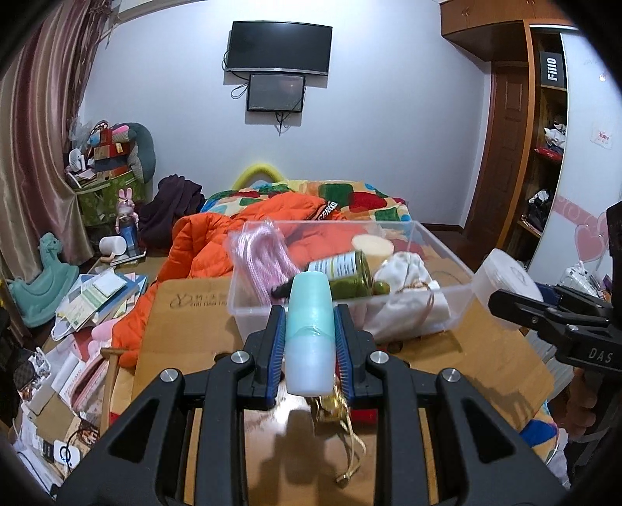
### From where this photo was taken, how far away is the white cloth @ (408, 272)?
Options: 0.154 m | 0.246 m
0.246 m

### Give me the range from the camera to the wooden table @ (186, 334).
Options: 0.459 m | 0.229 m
0.229 m

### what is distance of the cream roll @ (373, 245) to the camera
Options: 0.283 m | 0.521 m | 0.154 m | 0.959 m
0.283 m

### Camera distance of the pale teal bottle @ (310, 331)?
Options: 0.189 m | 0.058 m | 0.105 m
0.105 m

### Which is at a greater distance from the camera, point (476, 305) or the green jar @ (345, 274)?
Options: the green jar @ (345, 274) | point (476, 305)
point (476, 305)

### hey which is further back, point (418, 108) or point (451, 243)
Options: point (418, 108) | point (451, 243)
point (451, 243)

